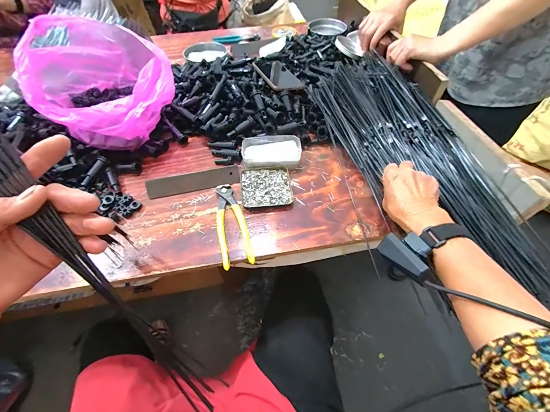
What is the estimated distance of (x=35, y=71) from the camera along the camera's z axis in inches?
17.99

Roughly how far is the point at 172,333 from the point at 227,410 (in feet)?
2.122

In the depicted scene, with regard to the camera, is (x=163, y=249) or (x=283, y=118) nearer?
(x=163, y=249)

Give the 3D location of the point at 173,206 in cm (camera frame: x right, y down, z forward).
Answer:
(-19.1, 0.0, 48.2)

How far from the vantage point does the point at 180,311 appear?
1039 millimetres

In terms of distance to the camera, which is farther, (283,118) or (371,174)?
(283,118)

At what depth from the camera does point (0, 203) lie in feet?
0.618

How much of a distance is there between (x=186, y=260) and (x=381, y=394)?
2.940 ft

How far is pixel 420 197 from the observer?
357 millimetres

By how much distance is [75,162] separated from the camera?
1.606 feet

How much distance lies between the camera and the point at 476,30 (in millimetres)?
498

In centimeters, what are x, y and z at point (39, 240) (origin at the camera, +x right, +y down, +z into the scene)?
(-20.5, 3.0, 22.3)

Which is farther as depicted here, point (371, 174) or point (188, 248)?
point (371, 174)

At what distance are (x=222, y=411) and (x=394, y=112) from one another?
65.6 cm

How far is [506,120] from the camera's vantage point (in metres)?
0.700

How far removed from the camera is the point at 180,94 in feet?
1.987

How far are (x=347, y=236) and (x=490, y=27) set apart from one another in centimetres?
48.9

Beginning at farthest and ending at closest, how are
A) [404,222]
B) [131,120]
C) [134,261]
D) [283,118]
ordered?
1. [283,118]
2. [131,120]
3. [134,261]
4. [404,222]

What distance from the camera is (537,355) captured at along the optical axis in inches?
7.89

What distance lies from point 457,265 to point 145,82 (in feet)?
1.965

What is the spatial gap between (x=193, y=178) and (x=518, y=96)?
2.662ft

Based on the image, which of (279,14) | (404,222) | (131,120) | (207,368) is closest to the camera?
(404,222)

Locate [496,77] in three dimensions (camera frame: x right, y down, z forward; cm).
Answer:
(55.6, -32.3, 64.4)
